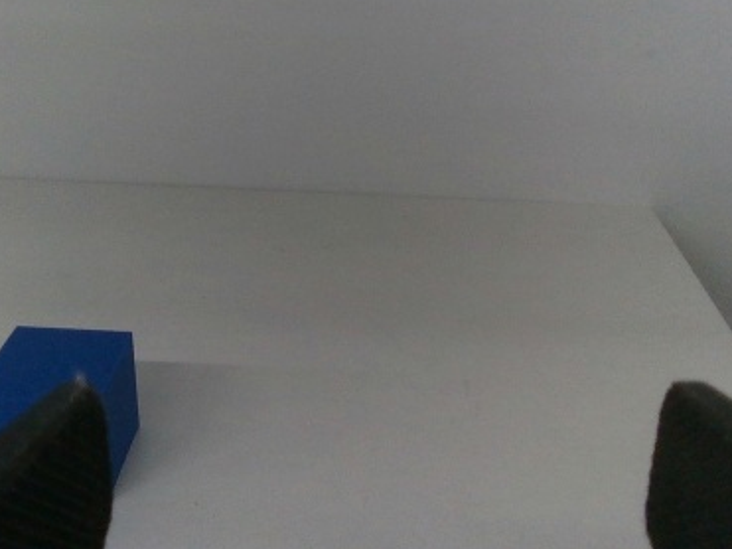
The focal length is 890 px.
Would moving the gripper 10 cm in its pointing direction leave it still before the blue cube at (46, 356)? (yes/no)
yes

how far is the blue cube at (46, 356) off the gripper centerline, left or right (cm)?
12.5 left

